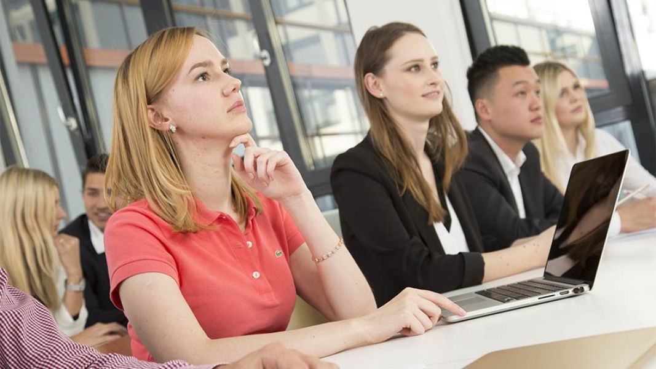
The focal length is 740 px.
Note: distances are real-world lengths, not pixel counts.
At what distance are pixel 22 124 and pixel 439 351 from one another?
5.16 metres

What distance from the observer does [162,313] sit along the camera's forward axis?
1.37 metres

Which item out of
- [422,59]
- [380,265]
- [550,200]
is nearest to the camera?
[380,265]

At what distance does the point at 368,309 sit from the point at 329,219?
72 cm

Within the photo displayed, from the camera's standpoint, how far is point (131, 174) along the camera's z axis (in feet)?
5.53

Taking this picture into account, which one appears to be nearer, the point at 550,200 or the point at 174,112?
the point at 174,112

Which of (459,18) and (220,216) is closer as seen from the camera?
(220,216)

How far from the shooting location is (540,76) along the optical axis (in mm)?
3861

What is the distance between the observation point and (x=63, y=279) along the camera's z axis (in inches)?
148

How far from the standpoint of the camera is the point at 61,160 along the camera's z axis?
5.54 meters

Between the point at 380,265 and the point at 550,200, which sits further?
the point at 550,200

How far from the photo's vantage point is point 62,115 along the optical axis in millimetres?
5445

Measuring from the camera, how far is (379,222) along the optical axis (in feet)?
7.14

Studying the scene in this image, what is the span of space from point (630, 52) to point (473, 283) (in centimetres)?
245

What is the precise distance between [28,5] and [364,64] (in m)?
3.74

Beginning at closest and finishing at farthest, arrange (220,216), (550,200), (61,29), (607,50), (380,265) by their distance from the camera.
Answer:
(220,216), (380,265), (550,200), (607,50), (61,29)

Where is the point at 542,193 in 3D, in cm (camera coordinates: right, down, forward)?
(95, 4, 327)

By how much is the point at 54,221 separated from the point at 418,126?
2.11m

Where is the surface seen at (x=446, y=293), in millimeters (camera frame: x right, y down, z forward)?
(309, 286, 1926)

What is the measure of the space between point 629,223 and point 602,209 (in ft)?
2.59

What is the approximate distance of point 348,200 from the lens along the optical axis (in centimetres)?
227

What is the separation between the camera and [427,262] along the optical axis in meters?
2.05

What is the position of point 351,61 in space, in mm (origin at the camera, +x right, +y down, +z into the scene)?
(145, -741, 4445)
